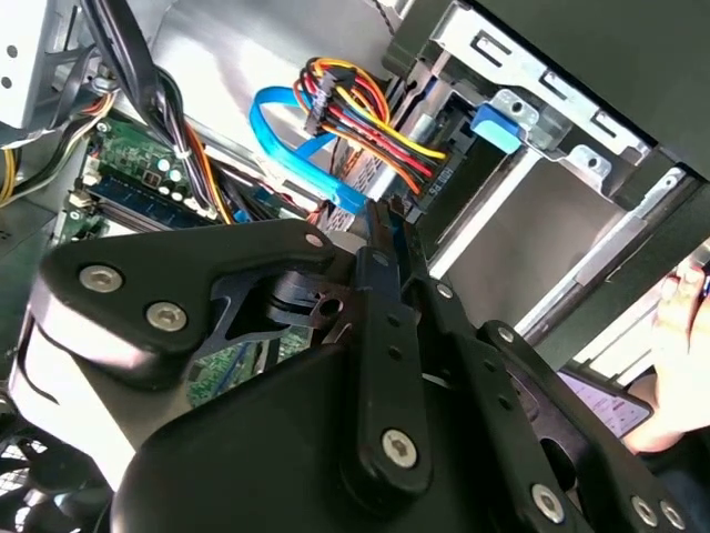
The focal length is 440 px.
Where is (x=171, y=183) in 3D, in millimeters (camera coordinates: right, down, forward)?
(-123, -54, 296)

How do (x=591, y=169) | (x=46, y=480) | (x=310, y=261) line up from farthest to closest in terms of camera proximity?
(x=46, y=480) > (x=591, y=169) > (x=310, y=261)

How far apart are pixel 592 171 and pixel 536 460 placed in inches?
4.60

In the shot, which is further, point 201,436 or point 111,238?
point 111,238

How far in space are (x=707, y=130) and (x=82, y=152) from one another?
337 millimetres

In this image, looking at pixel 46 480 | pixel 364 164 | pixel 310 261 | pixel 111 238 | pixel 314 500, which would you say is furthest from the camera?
pixel 46 480

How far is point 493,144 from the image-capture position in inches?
6.14

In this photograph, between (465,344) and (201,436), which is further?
(465,344)

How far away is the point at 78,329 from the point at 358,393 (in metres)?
0.045

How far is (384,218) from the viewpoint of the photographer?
0.151 m

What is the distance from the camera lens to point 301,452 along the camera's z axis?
0.218ft

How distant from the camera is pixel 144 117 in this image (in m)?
0.214

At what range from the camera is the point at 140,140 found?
0.288 meters

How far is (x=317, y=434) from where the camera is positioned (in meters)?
0.071

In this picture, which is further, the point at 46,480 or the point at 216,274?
the point at 46,480

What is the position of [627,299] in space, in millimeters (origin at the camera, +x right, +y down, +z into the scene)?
(103, 14, 165)

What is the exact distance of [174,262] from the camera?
3.31 inches

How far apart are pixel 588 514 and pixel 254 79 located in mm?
285

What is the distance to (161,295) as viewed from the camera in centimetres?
7.5

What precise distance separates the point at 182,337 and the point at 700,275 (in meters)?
0.404

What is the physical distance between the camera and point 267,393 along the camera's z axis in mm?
73

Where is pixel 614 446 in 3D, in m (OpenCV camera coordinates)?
(0.057, 0.040, 0.095)

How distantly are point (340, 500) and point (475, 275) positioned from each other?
0.730ft
